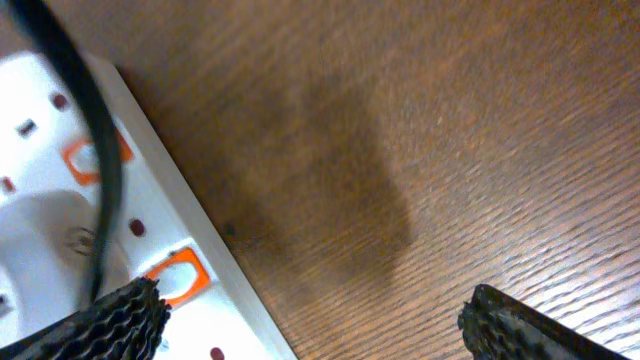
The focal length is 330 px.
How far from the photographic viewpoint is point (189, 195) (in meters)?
0.132

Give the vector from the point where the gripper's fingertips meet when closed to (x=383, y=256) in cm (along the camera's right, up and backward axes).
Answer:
(2.7, 0.4, -3.5)

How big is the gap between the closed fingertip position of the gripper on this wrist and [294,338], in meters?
0.055

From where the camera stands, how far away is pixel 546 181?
0.381ft

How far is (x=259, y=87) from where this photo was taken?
0.441ft

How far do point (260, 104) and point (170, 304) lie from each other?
8.4cm

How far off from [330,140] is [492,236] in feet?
0.233

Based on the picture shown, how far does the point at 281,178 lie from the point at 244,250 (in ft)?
0.114

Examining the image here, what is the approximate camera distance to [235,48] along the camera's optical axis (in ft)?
0.442

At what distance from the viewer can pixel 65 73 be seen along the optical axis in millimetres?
120

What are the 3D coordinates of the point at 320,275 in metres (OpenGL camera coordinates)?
(0.001, -0.040, -0.135)

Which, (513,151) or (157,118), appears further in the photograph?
(157,118)

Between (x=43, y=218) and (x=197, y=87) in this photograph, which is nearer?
(x=43, y=218)

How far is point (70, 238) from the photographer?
0.330 feet

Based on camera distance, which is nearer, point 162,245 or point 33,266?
point 33,266

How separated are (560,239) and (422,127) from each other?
6.4 centimetres

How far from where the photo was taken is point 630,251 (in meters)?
0.112

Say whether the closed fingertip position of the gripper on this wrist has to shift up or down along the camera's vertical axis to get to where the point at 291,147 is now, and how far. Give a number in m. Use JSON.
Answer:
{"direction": "up", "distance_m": 0.048}

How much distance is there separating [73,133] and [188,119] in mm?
41

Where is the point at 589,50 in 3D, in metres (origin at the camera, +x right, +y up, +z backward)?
(0.094, 0.044, -0.111)

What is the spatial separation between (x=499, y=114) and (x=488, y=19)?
0.113ft

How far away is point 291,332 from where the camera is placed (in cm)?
13.7

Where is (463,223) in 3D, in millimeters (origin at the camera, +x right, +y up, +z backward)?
(55, -17, -122)

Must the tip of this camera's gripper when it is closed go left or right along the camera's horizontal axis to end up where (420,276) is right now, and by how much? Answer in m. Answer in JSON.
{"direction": "right", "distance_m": 0.041}

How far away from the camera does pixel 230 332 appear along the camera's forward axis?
0.117 meters
